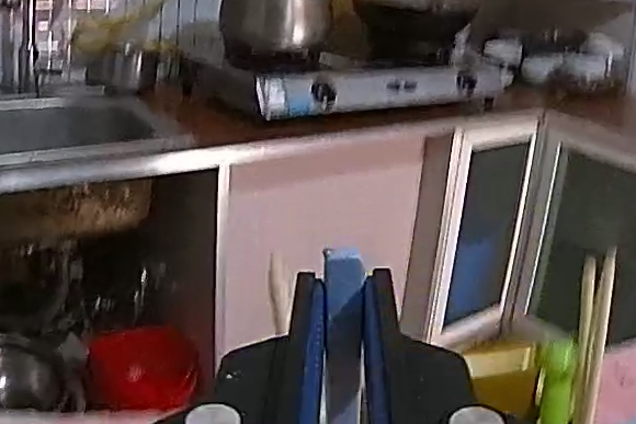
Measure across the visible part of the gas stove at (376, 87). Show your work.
Actual size ≈ 75.9 cm
Edge pixels: (183, 82), (502, 91)
Size in pixels = sqrt((502 - 183)^2 + (91 - 82)^2) = 319 px
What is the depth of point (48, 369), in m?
1.150
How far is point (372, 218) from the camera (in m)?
1.469
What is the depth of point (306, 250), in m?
1.372
